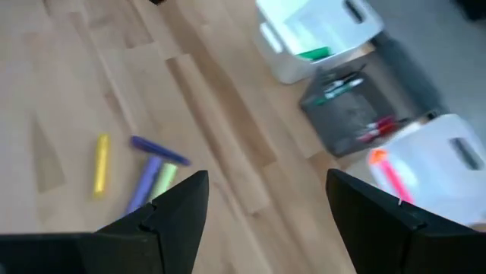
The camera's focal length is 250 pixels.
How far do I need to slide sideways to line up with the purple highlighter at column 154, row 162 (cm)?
Estimate: 13.6cm to the left.
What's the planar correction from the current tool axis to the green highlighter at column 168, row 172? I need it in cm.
Go 11.7cm to the left and 10.4cm down.
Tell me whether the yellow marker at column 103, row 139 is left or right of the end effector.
Left.
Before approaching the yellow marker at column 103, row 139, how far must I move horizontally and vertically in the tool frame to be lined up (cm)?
Shift 20.6cm to the left and 6.4cm down.
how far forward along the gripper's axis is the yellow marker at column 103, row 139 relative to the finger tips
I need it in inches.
Something like 8.4in.
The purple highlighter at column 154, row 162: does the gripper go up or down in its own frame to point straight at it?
Move the gripper down.
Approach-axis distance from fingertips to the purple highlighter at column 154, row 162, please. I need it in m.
0.201m along the approach axis.
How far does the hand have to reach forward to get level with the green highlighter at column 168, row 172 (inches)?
It's 7.7in.
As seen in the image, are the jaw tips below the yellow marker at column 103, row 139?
Yes.
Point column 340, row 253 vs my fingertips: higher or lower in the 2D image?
In the 2D image, point column 340, row 253 appears lower than the fingertips.
